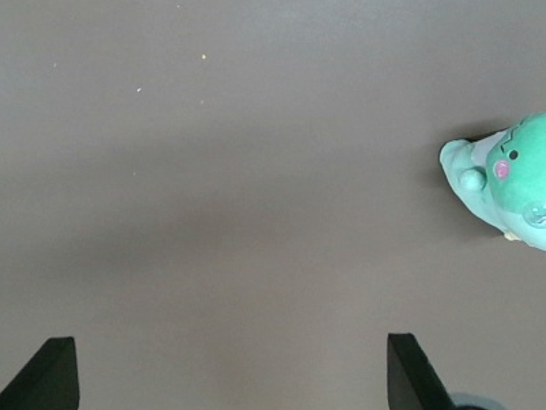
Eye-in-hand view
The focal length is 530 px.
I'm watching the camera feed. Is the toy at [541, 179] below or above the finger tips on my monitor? In the picture, the toy at [541, 179] is above the finger tips.
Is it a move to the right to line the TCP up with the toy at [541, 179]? Yes.
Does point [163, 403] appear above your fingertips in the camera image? No.
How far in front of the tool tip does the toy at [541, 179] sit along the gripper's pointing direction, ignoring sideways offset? In the gripper's forward direction, the gap from the tips to the toy at [541, 179] measures 0.274 meters.
